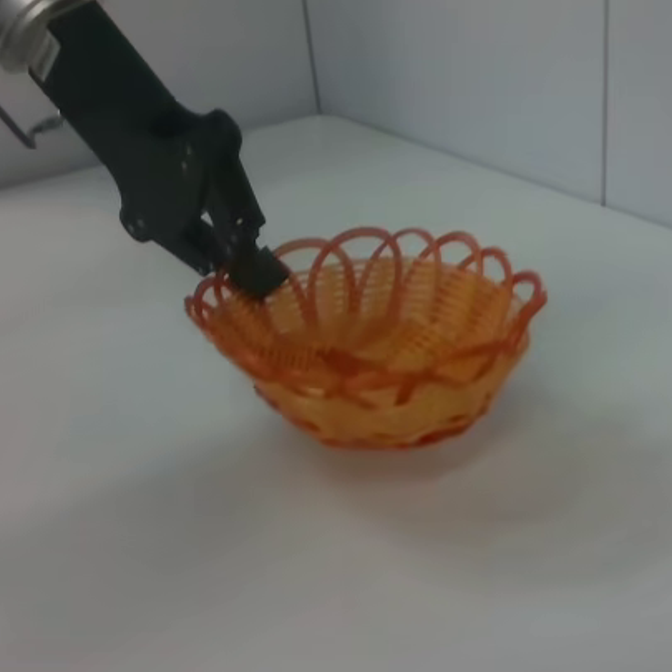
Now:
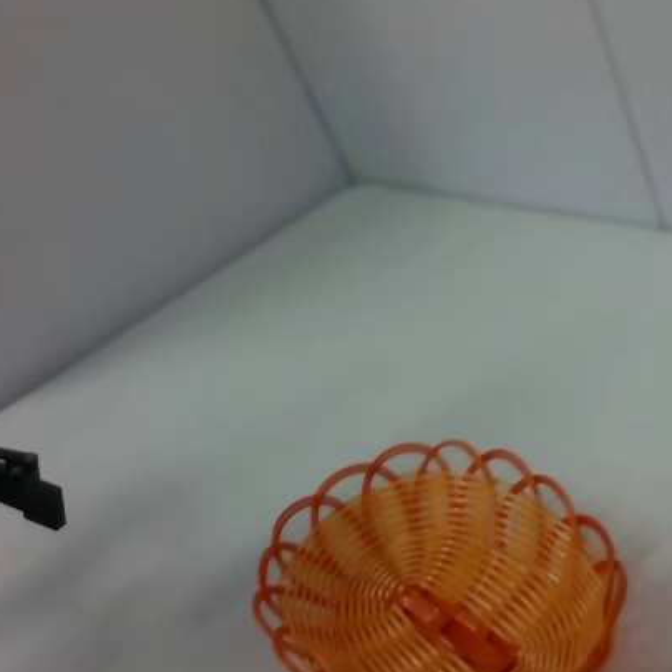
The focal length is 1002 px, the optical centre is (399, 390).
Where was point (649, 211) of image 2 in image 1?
[596, 185]
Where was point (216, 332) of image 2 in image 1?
hidden
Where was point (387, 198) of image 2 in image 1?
[352, 132]
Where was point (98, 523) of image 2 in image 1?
[8, 311]
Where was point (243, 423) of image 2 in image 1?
[174, 265]
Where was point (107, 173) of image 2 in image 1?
hidden
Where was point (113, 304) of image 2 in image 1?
[60, 146]
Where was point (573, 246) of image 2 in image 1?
[520, 201]
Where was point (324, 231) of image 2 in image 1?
[284, 143]
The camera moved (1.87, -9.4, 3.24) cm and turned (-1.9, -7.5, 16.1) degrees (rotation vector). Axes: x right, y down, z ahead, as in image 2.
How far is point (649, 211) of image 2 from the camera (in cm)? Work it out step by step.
Same point in image 1: (596, 185)
Lens distortion: small
With the camera's turn undone = (596, 185) rotated by (1.9, 7.5, -16.1) degrees = (664, 76)
Parallax in y = 76 - 211 = -135 px
Pixels from centre = 76 - 390 = -314 px
Depth = (focal length * move down - pixels from centre * move ahead) / parallax = (1002 * (-9.4) - (-314) * 3.24) / (-135) = (-9418.8 - (-1017.36)) / (-135) = -8401.44 / (-135) = 62.2 cm
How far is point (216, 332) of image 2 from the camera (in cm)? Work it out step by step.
Same point in image 1: hidden, so can't triangulate
Depth by eye ~ 80.1 cm
